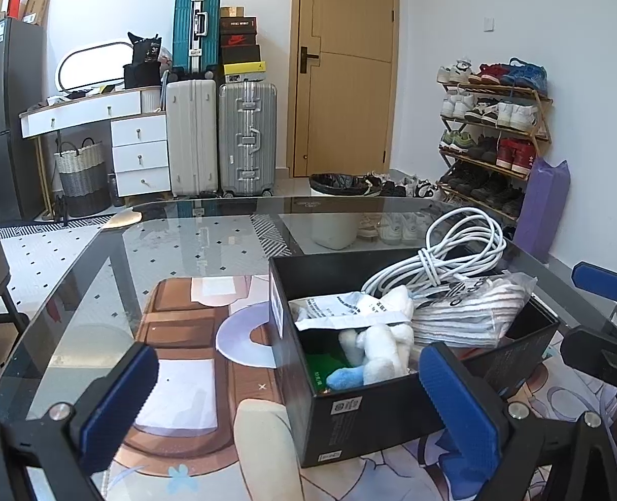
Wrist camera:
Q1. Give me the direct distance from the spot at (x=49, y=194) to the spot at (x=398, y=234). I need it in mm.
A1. about 2285 millimeters

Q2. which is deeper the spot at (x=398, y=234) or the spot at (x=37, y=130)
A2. the spot at (x=37, y=130)

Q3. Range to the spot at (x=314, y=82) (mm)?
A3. about 2168 millimeters

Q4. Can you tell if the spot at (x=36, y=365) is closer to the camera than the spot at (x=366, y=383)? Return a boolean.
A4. false

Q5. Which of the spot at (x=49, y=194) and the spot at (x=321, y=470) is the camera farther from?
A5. the spot at (x=49, y=194)

